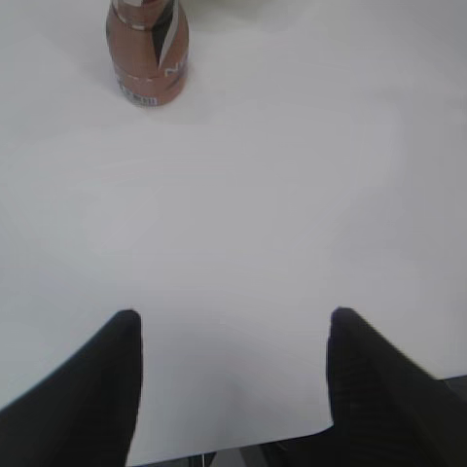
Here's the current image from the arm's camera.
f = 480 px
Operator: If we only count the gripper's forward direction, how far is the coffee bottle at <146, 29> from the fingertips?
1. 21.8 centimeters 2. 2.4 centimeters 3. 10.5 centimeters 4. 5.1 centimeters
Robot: 1
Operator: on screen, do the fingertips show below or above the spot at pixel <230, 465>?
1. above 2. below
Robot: 1
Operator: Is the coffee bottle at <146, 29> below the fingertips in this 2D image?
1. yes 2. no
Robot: 2
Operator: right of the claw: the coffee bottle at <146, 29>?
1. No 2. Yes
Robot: 1
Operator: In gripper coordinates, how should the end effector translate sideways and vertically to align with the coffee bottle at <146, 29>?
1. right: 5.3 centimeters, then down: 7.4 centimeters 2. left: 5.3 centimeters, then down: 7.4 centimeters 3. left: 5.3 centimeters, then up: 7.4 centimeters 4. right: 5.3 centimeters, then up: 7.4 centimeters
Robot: 3
